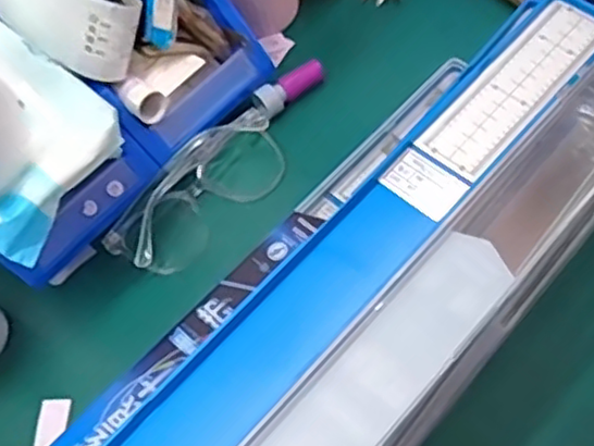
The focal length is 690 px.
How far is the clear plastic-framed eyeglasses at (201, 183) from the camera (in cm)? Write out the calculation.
Edge pixels: (111, 253), (269, 118)
True size: about 15.5 cm
Size in the image = sqrt((269 - 111)^2 + (253 - 118)^2) = 208 px
Depth = focal length * true size / size in the image = 690 * 15.5 / 208 = 51.4 cm
